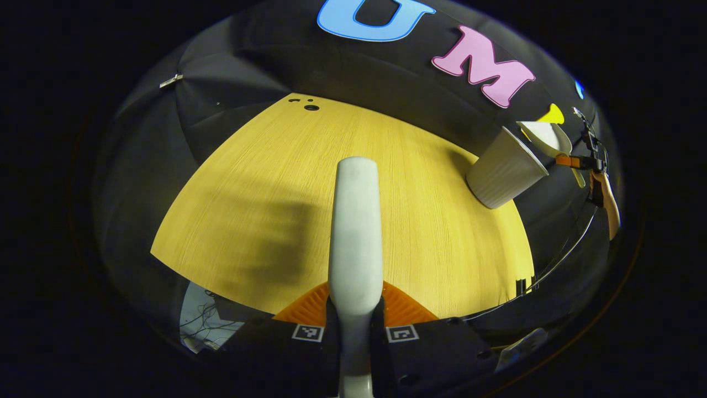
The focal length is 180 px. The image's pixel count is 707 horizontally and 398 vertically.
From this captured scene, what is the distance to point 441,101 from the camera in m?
0.45

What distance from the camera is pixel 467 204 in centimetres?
42.2

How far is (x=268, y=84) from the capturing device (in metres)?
0.46

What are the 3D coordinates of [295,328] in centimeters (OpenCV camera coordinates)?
(-2.9, 7.1, 6.3)

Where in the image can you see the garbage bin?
(504, 170)

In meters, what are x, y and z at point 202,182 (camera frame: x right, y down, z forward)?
(-0.287, -0.041, 0.243)

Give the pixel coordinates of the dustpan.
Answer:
(544, 137)

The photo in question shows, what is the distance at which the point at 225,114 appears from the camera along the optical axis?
0.44m

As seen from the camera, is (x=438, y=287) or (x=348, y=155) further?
(x=348, y=155)

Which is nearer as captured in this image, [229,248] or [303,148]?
[229,248]

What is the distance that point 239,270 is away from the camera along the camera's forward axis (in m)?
0.19

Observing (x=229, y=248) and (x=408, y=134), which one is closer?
(x=229, y=248)

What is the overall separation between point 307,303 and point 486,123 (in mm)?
756

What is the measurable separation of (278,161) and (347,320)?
12.98 inches

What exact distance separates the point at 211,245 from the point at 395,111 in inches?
27.13

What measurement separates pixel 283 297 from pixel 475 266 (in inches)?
15.25

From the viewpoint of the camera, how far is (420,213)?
35.2 centimetres

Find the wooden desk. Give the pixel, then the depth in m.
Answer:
(265, 182), 0.287 m

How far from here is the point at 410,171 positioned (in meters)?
0.43

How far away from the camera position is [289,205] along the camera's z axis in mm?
277
